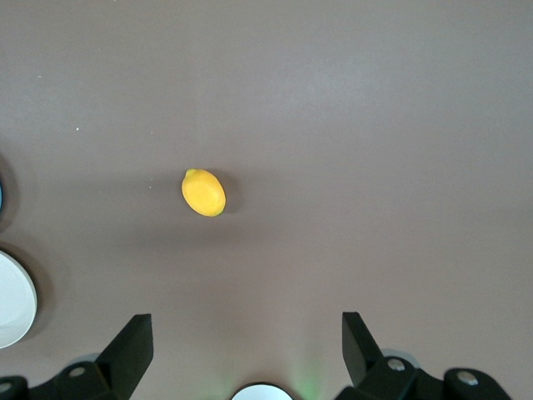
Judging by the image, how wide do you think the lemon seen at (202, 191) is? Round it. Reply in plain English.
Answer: Edge to edge, the lemon seen at (202, 191) spans 6 cm.
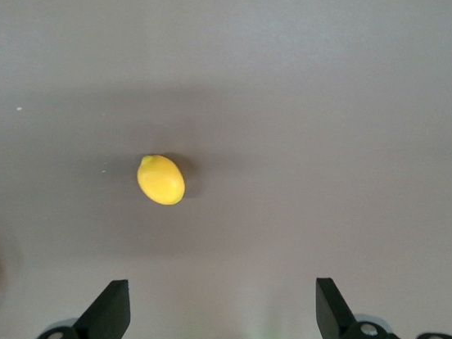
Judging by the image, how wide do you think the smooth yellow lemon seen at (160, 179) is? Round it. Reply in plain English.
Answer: Edge to edge, the smooth yellow lemon seen at (160, 179) spans 7 cm.
